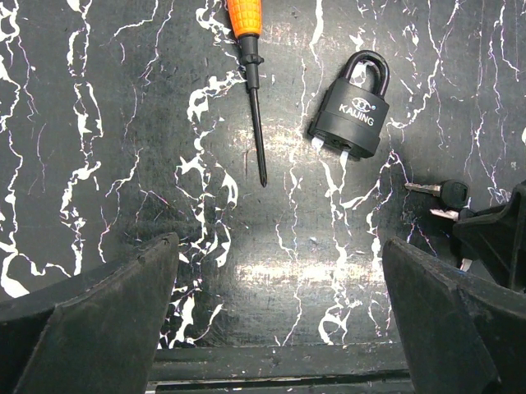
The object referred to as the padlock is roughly 90 mm long.
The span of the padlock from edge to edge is 52 mm.
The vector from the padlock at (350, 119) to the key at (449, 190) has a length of 121 mm.
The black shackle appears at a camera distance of 305 mm.
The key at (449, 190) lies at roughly 328 mm from the camera.
